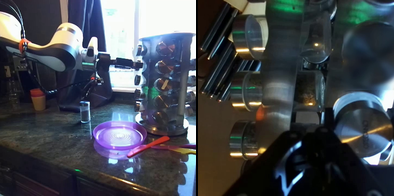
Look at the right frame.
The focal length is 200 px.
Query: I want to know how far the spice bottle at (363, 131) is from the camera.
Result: 13.7 cm.
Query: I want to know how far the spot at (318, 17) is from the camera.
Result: 17.3 cm.
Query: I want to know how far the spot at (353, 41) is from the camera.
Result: 15.1 cm.
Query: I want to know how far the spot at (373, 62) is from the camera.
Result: 14.7 cm.
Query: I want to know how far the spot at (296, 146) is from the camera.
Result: 11.1 cm.
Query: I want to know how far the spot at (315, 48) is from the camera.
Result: 17.9 cm.
